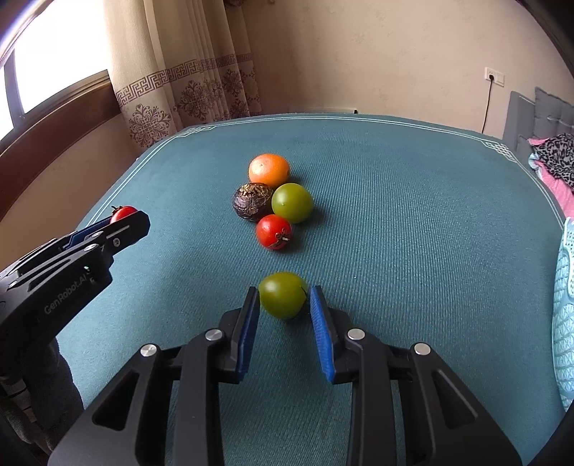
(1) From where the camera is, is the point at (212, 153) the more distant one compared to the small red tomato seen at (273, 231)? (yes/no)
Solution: yes
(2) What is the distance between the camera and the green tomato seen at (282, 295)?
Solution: about 11.7 centimeters
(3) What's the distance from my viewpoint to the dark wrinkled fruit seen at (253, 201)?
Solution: about 19.0 centimeters
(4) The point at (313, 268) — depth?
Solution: about 15.9 centimeters
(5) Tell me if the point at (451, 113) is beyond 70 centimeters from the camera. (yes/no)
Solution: yes
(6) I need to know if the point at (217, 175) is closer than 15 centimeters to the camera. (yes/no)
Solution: no
